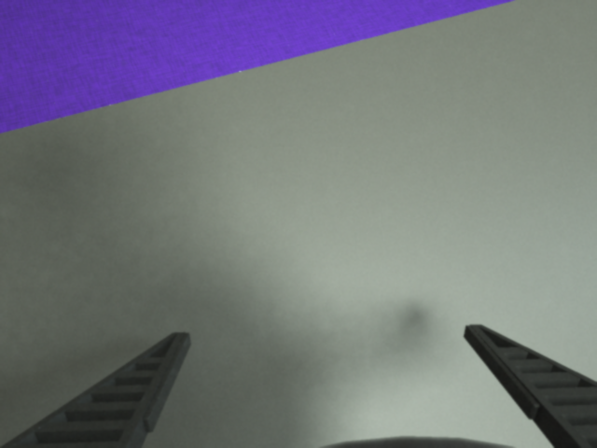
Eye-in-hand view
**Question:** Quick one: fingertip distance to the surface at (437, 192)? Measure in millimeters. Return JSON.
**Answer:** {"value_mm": 71}

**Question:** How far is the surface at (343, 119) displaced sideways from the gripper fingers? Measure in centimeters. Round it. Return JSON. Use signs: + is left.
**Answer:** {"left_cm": -1}

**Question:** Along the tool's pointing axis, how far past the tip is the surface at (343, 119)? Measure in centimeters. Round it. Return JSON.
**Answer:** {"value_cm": 6}

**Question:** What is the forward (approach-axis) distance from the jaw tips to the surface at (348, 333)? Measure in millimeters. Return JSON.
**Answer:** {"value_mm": 8}

